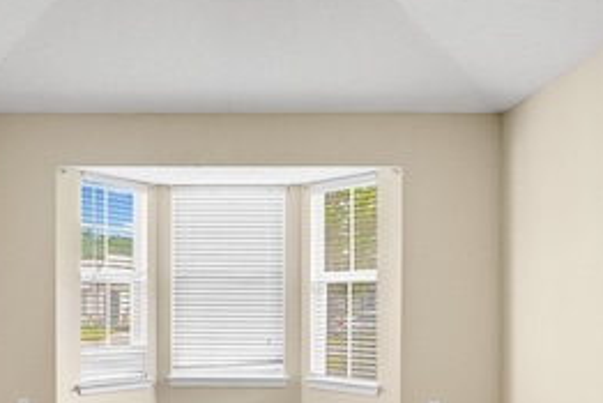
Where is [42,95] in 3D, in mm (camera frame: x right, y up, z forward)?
(-1582, 627, 3920)

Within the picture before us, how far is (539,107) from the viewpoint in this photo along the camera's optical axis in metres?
3.92

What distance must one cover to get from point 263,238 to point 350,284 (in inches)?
29.6

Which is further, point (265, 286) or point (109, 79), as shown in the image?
point (265, 286)

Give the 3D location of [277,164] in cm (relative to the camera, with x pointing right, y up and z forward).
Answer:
(-18, 21, 427)

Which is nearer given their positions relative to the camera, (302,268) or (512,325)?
(512,325)

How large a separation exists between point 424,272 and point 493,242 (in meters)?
0.47

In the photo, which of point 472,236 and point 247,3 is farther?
point 472,236

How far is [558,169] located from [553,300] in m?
0.70

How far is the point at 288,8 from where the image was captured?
11.5ft

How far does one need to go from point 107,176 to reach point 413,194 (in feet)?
6.77

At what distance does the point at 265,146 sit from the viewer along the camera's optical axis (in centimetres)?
428

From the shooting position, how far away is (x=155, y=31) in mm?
3558

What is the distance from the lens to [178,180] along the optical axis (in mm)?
4642

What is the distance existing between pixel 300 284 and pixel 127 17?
2233 mm

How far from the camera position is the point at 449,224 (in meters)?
4.25

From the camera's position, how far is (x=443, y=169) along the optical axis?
14.1 ft

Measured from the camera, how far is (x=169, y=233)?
4759mm

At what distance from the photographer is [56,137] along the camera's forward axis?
4104 millimetres

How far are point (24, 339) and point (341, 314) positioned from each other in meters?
2.16

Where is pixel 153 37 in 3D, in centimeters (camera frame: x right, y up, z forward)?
(-82, 85, 359)
